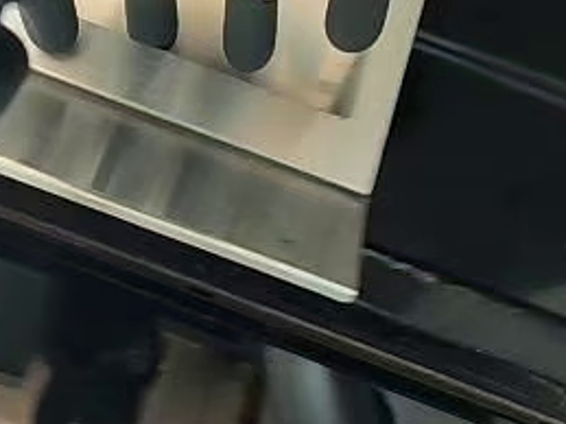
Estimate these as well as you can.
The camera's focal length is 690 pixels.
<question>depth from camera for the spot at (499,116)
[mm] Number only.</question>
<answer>286</answer>
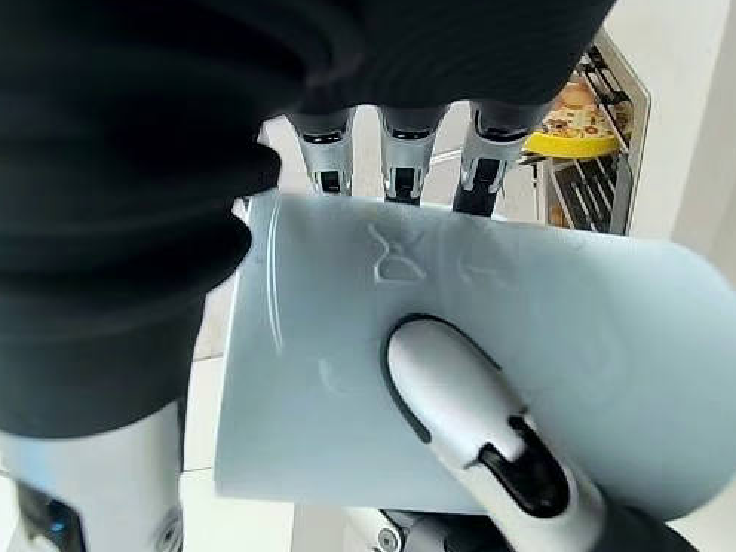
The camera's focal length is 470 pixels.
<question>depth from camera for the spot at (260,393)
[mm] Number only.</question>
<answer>104</answer>
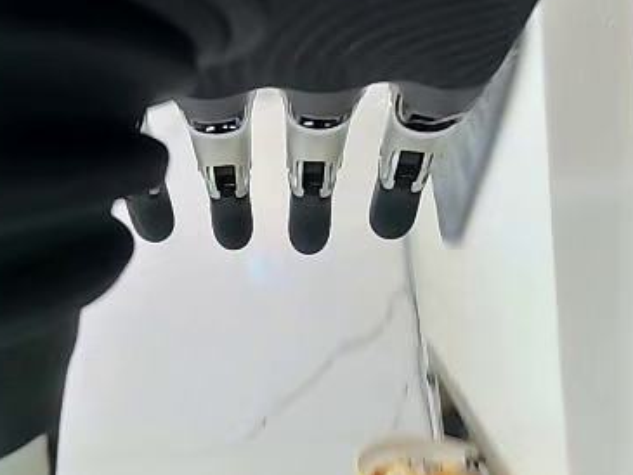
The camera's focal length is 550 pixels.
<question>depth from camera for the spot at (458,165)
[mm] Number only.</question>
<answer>489</answer>
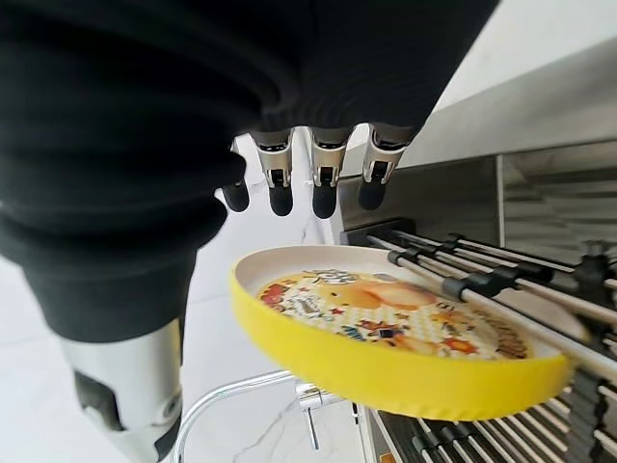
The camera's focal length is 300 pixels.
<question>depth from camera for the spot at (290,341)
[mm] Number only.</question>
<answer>129</answer>
